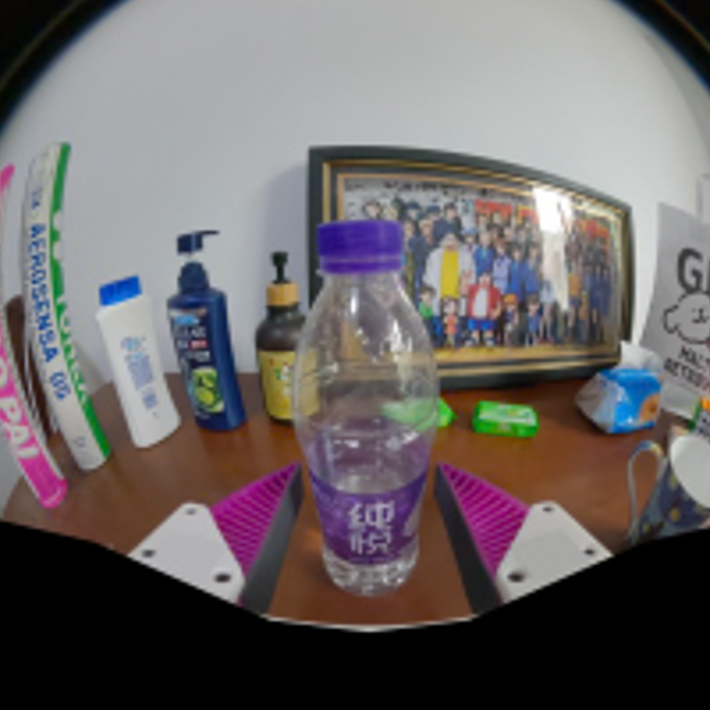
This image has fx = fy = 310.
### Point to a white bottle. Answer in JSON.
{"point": [136, 360]}

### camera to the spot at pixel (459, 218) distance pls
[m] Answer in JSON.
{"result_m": 0.389}

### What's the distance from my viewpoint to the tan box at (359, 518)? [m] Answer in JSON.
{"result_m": null}

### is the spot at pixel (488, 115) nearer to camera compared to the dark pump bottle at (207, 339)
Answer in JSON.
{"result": false}

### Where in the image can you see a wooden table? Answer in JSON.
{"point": [186, 488]}

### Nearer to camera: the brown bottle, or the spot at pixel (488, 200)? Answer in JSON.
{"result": "brown bottle"}

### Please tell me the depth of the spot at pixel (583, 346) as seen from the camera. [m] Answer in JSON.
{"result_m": 0.442}

